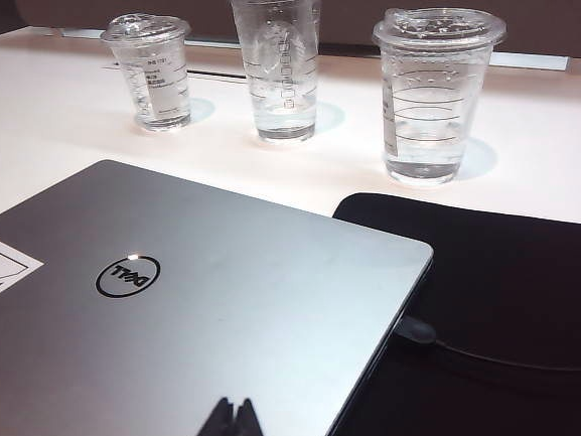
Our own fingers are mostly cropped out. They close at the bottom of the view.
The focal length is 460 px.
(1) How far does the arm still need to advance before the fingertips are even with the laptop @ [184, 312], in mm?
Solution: Something like 141 millimetres.
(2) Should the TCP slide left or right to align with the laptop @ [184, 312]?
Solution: left
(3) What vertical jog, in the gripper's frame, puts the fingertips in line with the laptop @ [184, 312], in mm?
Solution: You'd move 93 millimetres down.
